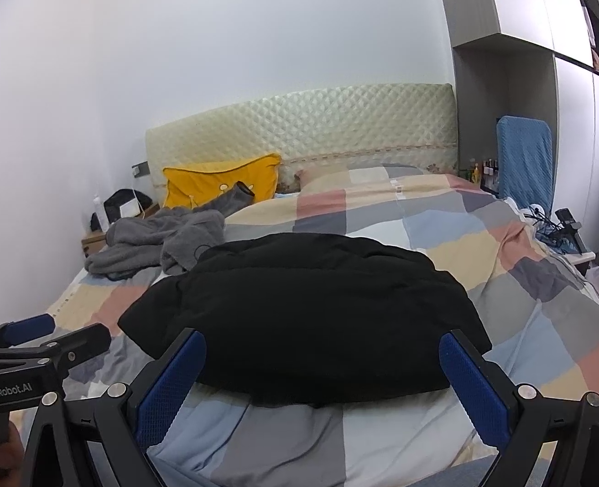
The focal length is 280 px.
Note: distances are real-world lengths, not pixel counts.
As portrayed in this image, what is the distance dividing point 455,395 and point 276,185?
1.178m

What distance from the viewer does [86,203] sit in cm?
138.1

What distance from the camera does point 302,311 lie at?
34.8 cm

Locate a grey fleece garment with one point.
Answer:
[163, 238]

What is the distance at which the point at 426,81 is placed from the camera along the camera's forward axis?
1214 mm

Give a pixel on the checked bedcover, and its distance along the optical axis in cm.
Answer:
(550,311), 36.6 cm

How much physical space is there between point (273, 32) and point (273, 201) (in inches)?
38.02

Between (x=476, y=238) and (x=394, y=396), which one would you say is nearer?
(x=394, y=396)

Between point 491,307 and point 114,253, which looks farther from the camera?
point 114,253

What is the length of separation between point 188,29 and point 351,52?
3.075 ft

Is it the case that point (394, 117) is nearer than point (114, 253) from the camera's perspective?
No

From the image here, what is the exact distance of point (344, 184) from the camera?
1.130 metres

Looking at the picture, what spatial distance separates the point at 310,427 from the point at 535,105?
162.0 cm

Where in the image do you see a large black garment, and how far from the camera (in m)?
(309, 315), 0.343 m

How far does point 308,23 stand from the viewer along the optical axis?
3.733 ft

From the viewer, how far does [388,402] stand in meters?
0.330

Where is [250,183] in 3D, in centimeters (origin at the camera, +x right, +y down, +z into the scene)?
(-22.9, -27.5, 126.4)

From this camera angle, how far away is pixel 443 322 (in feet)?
1.060

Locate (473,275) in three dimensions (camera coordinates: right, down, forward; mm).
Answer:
(387, 71, 538)

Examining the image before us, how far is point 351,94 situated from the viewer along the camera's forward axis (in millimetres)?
1227
